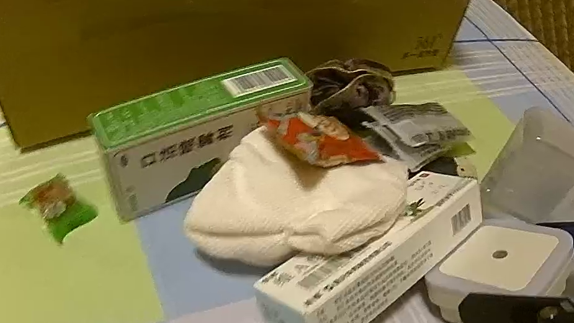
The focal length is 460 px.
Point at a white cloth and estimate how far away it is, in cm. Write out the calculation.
Pixel: (294, 204)
Edges: (207, 184), (385, 231)
Size in the image = sqrt((385 - 207)**2 + (231 - 184)**2) = 184 px
Real size ~ 8.4 cm
Depth = focal length * real size / size in the image = 460 * 8.4 / 184 = 21.0 cm
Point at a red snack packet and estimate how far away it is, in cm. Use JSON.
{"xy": [319, 139], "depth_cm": 20.1}
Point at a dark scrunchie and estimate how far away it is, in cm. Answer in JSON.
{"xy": [350, 83], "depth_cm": 26.0}
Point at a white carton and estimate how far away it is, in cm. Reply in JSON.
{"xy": [368, 265], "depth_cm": 19.4}
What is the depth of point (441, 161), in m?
0.282
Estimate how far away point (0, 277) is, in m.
0.213
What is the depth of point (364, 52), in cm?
31.2
